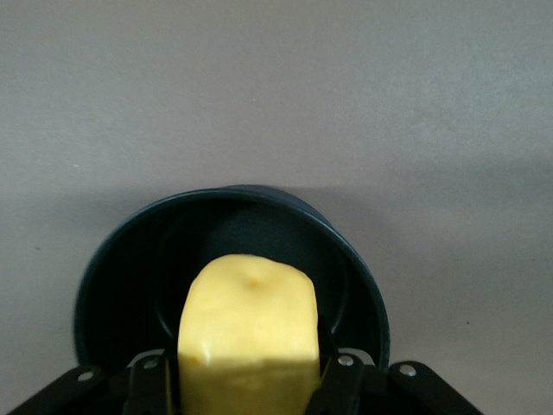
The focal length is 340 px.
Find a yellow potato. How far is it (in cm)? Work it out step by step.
Position in the image: (250, 333)
Opposite edges: (178, 334), (317, 334)
Size in pixels = 317 - 178 = 139 px
True size: about 5.0 cm
Depth = focal length * true size / size in pixels = 340 * 5.0 / 139 = 12.2 cm
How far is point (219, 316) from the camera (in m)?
0.115
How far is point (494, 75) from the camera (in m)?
0.228
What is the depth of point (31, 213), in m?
0.261
